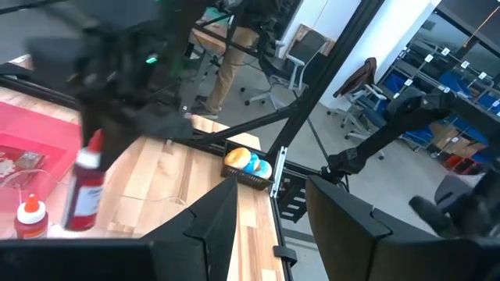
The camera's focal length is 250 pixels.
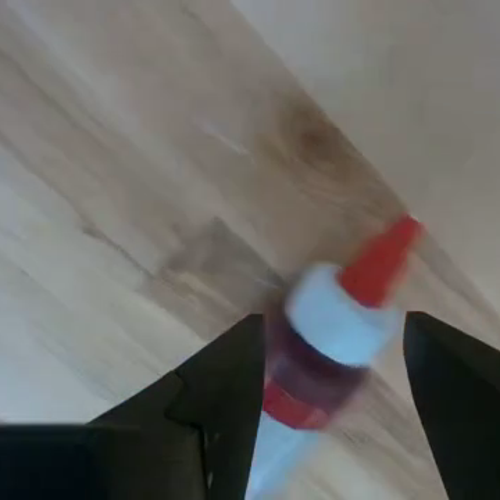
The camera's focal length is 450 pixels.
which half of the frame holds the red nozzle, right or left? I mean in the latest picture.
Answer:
right
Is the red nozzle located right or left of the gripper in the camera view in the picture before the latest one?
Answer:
left
